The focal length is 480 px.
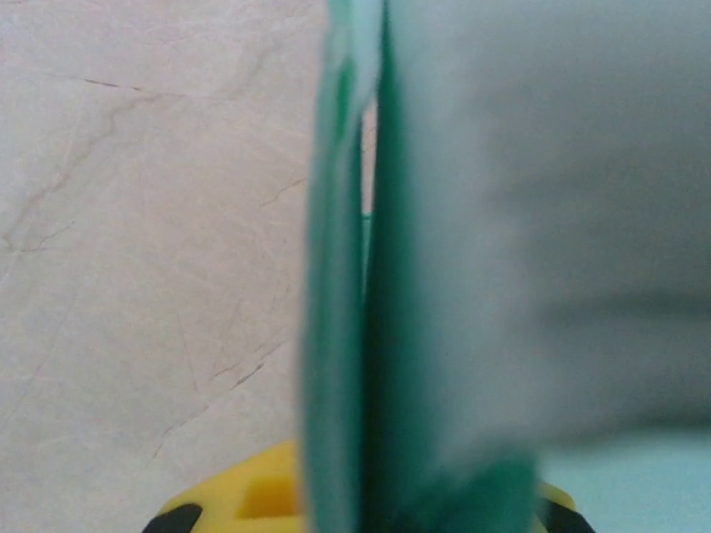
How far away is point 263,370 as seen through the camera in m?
0.122

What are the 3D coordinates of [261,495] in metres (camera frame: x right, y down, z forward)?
(-0.014, 0.033, 0.069)

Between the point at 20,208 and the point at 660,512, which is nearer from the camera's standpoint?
the point at 660,512

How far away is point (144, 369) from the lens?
0.116 m

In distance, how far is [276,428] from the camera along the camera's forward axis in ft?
0.377

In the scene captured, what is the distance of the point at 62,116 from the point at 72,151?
16 millimetres

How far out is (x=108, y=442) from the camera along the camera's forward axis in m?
0.106

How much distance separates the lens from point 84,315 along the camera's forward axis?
0.394 feet

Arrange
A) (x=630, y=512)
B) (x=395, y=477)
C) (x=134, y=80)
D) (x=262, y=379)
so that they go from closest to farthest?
1. (x=395, y=477)
2. (x=630, y=512)
3. (x=262, y=379)
4. (x=134, y=80)

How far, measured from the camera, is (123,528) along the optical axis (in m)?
0.098

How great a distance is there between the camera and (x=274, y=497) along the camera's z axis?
7.1 centimetres

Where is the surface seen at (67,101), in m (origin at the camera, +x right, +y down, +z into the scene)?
(-0.094, -0.054, 0.155)

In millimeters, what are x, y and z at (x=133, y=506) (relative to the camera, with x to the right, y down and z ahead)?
(-47, 51, 101)

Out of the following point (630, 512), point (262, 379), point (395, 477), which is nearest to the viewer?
point (395, 477)

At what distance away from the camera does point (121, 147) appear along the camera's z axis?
0.492ft

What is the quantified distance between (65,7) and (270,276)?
137mm

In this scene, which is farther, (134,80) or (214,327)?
(134,80)

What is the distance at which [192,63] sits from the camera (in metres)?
0.177

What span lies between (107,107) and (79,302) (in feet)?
0.237

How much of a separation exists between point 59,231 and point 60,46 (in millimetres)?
80

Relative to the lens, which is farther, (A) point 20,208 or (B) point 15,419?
(A) point 20,208

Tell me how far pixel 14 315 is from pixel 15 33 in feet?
0.366
